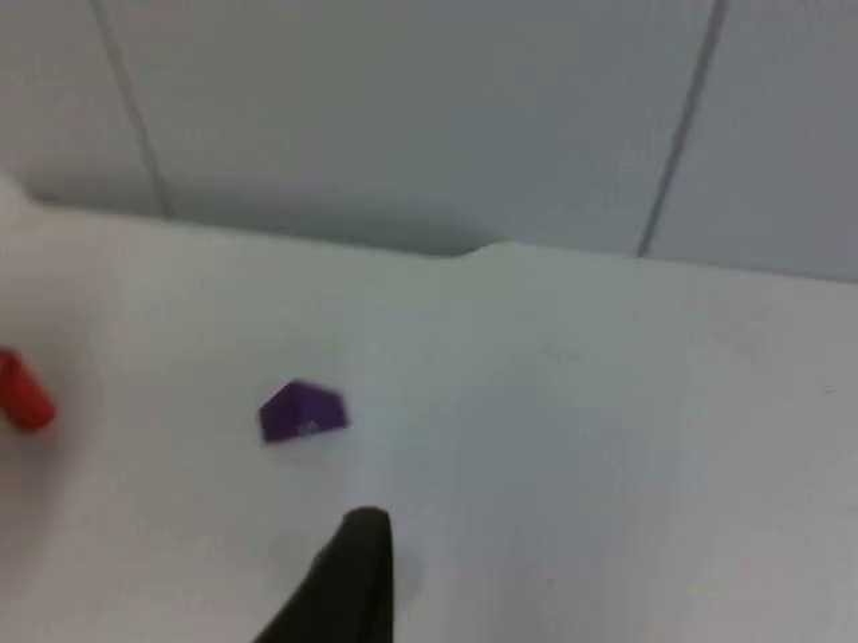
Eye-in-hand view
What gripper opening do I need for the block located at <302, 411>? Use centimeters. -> 4 cm
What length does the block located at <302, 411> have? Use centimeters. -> 6 cm
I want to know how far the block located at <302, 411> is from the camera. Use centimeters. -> 55 cm
